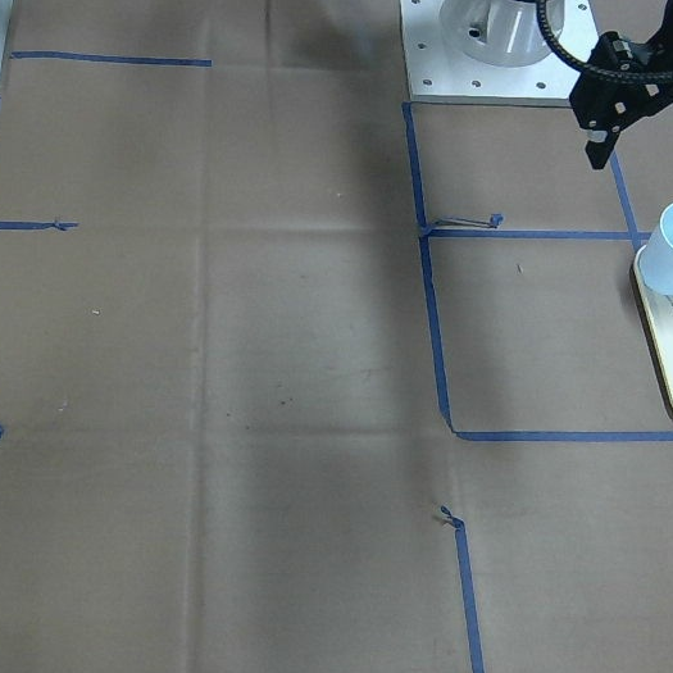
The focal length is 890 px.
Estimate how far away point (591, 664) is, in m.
0.768
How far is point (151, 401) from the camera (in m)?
0.868
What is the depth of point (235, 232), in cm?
96.7
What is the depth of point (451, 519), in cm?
82.3
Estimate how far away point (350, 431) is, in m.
0.863
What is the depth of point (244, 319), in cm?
91.7
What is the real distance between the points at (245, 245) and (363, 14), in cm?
38.1
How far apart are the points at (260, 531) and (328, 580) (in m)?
0.074
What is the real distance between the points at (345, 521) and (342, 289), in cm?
24.7
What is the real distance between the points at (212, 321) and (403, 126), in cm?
34.2
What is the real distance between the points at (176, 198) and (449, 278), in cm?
31.2
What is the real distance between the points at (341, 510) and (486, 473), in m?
0.145
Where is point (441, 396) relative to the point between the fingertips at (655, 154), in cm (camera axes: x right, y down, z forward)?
-10.3, 19.8, 25.6
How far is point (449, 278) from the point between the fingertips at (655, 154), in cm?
34.0
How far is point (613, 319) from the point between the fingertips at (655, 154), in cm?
34.4
